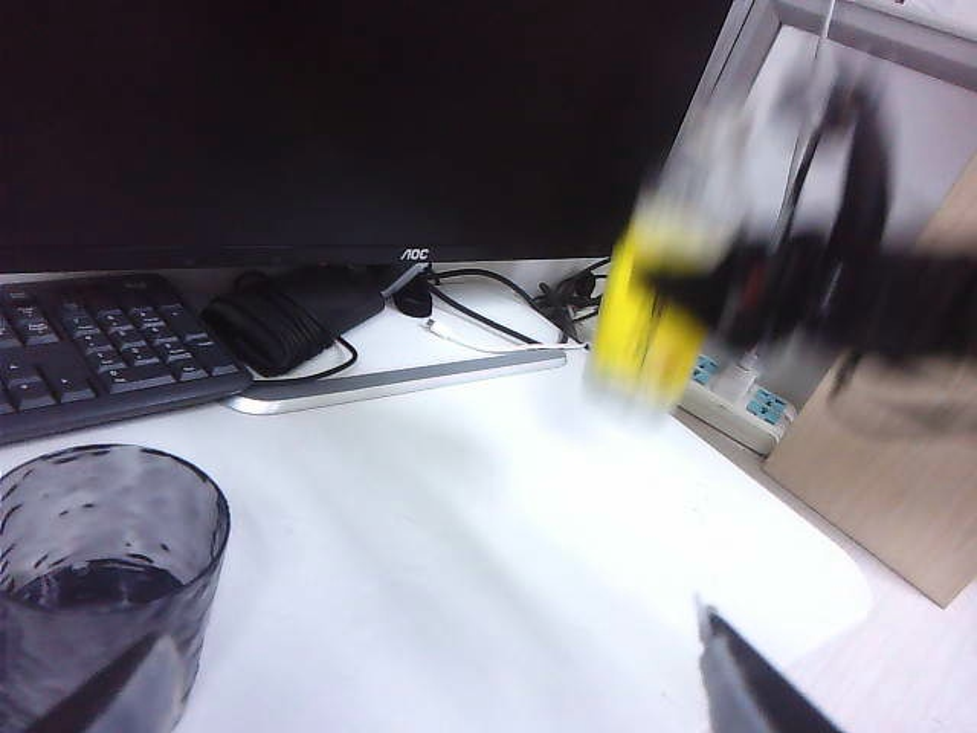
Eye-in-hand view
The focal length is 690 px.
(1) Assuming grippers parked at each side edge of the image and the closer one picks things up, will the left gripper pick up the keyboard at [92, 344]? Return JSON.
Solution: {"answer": "yes"}
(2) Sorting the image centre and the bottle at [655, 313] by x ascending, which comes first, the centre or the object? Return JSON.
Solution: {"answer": "the centre"}
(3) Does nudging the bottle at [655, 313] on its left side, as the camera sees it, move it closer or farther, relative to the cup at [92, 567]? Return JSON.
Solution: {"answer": "farther"}
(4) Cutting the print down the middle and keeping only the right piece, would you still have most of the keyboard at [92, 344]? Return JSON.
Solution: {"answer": "no"}
